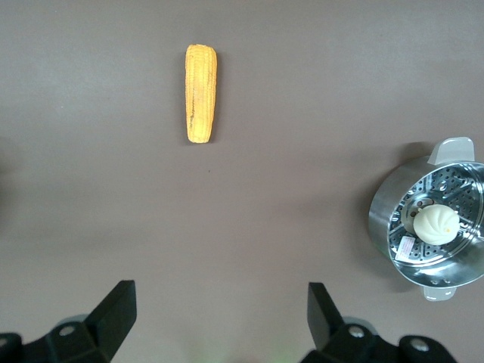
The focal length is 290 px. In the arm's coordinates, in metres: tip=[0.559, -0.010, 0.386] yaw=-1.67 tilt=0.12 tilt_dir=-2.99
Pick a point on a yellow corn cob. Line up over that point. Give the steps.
Yellow corn cob: at (200, 60)
Going straight down, the gripper lands at: (229, 167)
Offset right in the image ≈ -0.040 m
Offset up in the image ≈ 0.177 m
Image right, in the arm's axes = (cos(yaw), sin(yaw)) = (cos(-1.67), sin(-1.67)) = (-0.099, -0.995)
Image up, in the arm's axes = (-sin(yaw), cos(yaw)) = (0.995, -0.099)
Move = offset right × image right + offset up × image up = -0.040 × (-0.099, -0.995) + 0.177 × (0.995, -0.099) = (0.180, 0.022) m
Goal = tip + move = (0.559, -0.010) + (0.180, 0.022) = (0.739, 0.012) m
Length of the move = √(0.180² + 0.022²) = 0.181 m
Lined up already (within 0.02 m)? 0.181 ≥ 0.02, so no
